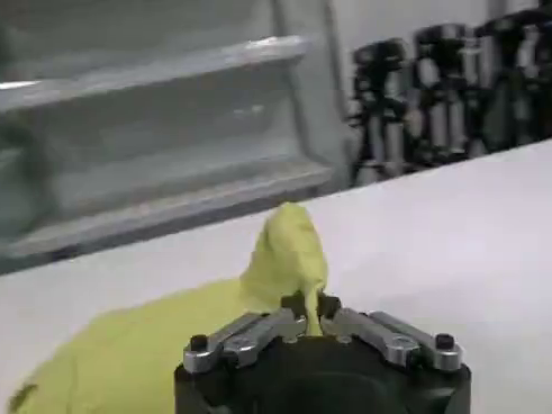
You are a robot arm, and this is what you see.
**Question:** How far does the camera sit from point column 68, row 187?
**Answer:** 129.3cm

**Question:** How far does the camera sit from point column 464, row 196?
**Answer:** 50.4cm

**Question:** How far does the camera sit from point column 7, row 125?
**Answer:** 117.7cm

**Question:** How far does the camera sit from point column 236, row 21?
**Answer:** 132.3cm

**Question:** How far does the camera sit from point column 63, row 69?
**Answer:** 123.7cm

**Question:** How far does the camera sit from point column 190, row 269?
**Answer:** 45.1cm

